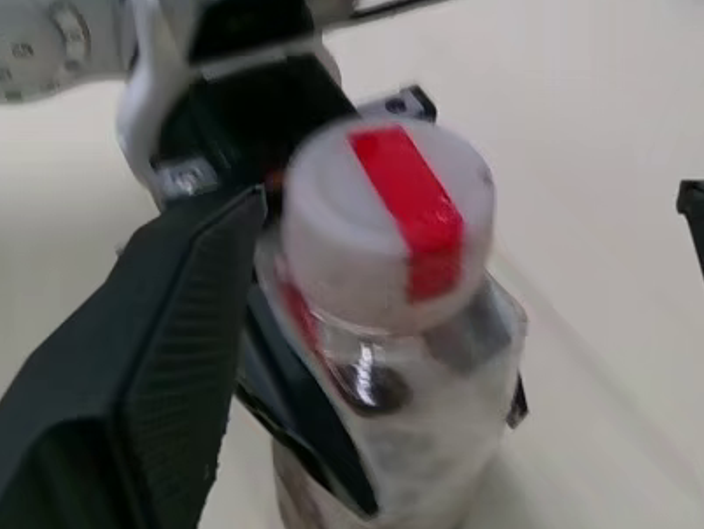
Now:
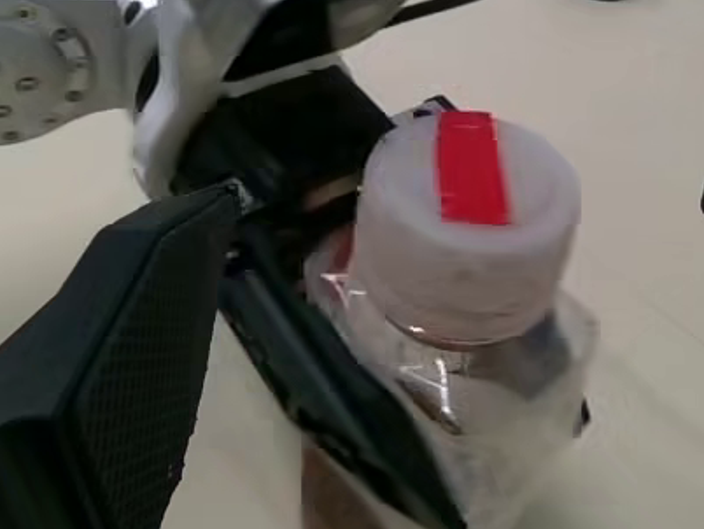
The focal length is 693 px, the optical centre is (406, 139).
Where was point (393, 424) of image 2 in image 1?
moved
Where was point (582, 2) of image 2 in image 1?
out of view
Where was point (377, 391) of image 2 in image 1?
moved
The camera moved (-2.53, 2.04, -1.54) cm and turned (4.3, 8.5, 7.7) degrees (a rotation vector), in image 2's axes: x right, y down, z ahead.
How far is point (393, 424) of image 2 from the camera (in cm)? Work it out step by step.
Same point in image 1: it moved, so can't triangulate
Estimated depth ≈ 12.7 cm
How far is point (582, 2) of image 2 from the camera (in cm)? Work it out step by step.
Same point in image 1: out of view, so can't triangulate
Estimated depth ≈ 63.0 cm
